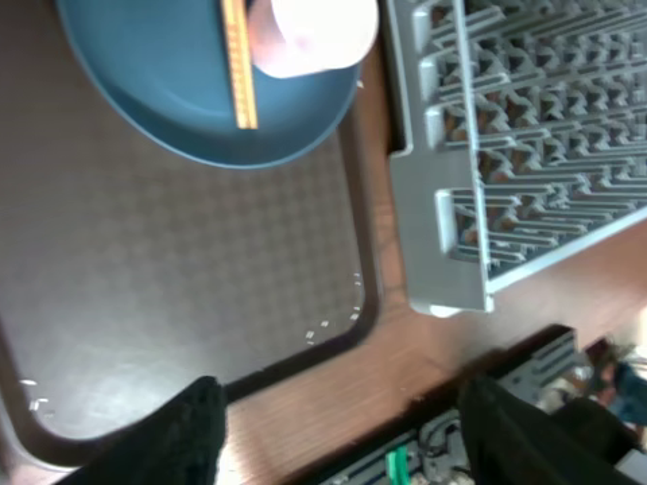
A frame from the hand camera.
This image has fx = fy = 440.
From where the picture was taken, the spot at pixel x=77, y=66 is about 11.3 inches away.
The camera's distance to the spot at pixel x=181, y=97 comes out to 12.5 inches.
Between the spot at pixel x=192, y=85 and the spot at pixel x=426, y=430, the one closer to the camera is the spot at pixel x=192, y=85.
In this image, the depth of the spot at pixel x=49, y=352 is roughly 11.6 inches.
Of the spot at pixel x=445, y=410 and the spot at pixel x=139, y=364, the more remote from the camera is the spot at pixel x=445, y=410.
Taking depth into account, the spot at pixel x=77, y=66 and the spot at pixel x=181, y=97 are 2.6 inches apart.
